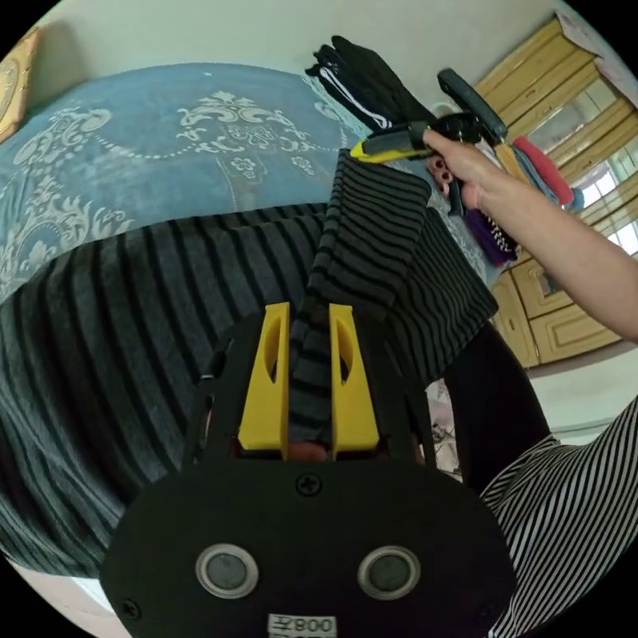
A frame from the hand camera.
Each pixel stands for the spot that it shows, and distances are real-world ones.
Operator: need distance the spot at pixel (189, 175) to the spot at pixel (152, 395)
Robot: 31 cm
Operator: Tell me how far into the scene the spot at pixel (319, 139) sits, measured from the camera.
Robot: 44 cm
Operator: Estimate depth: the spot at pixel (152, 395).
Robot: 15 cm
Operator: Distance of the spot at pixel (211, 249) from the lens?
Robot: 21 cm
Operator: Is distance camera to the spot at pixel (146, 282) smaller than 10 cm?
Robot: no
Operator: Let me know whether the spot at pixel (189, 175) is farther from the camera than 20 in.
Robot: no
